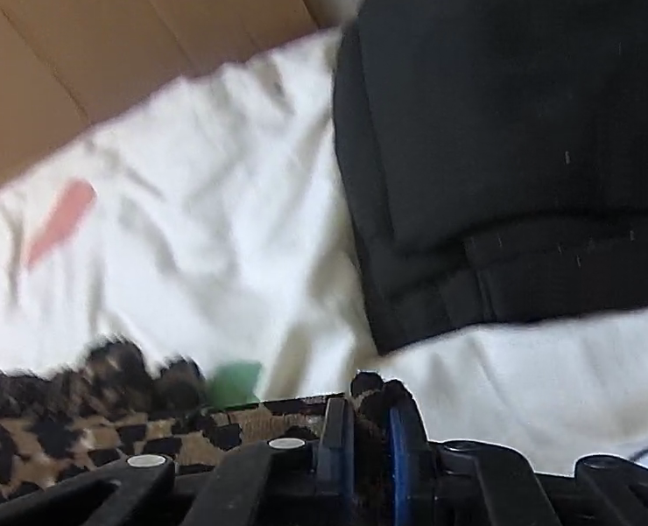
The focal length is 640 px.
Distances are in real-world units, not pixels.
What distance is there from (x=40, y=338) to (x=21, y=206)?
0.17 metres

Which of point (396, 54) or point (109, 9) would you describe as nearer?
point (396, 54)

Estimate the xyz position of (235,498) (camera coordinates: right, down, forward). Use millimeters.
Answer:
(-11, 29, 78)

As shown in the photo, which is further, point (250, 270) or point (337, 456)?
point (250, 270)

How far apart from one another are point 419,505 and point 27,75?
557mm

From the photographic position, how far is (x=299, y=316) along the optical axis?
0.27 metres

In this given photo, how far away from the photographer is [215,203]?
1.235ft

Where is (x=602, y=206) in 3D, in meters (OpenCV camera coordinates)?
(0.102, -0.021, 0.228)

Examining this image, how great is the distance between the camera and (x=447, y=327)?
0.25 m

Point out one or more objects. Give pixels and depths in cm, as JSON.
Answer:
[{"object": "folded black garment", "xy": [602, 106], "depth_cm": 25.0}]

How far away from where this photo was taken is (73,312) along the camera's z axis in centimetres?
37.7

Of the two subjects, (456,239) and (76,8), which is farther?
(76,8)

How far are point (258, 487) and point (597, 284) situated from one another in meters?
0.18

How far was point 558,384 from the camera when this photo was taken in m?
0.22

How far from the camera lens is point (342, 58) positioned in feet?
1.24

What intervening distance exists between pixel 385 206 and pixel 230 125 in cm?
16.4

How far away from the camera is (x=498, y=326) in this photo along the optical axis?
24.6 centimetres

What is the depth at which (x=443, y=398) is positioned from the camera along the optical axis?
241 millimetres
